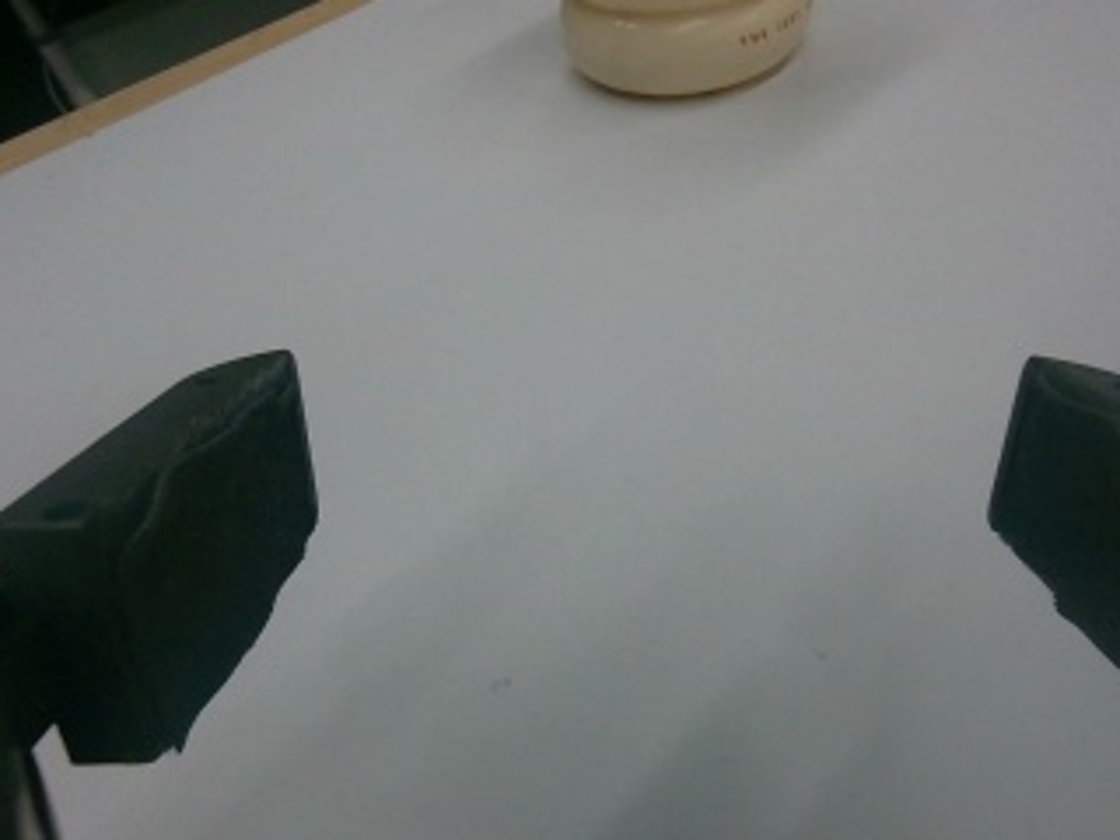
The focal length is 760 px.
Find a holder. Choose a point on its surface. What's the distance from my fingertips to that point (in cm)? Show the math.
Where the fingertips would meet: at (666, 434), depth ≈ 11.2 cm
Holder: at (691, 40), depth ≈ 28.0 cm
Forward = object depth - fingertip depth = 28.0 - 11.2 = 16.8 cm
Right of the fingertips ≈ 2.4 cm
Down from the fingertips ≈ -14.3 cm
Total distance = sqrt(forward^2 + right^2 + down^2) = sqrt(16.8^2 + 2.4^2 + (-14.3)^2) = 22.2 cm
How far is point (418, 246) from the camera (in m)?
0.26
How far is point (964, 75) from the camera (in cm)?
29.0
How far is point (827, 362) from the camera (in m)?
0.20
